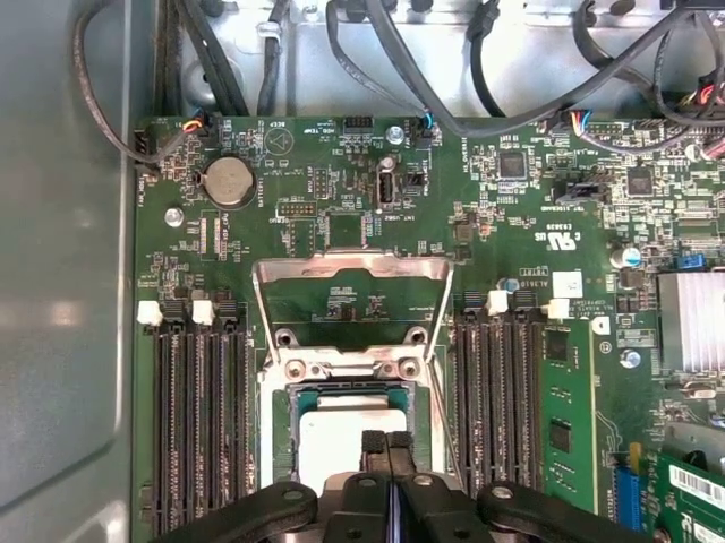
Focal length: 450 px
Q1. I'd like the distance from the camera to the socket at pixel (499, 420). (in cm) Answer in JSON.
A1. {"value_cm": 18.7}

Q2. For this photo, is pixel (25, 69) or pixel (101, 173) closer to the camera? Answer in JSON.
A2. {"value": "pixel (25, 69)"}

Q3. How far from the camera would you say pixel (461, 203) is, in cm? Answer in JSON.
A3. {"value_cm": 19.6}

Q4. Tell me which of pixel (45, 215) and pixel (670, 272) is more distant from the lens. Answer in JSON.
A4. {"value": "pixel (670, 272)"}

